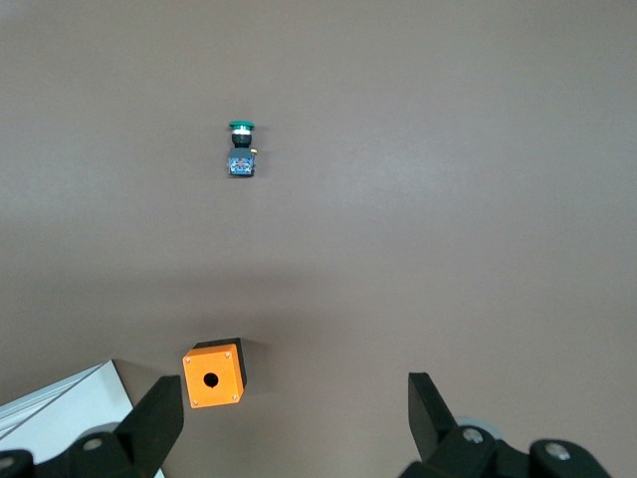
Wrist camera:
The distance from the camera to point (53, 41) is 57.6 cm.
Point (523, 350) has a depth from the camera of 60.8 cm.
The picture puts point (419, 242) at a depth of 59.7 cm.
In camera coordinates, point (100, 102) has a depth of 58.4 cm.
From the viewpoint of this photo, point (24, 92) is 58.2 cm away.
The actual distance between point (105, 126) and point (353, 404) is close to 58.4 cm.
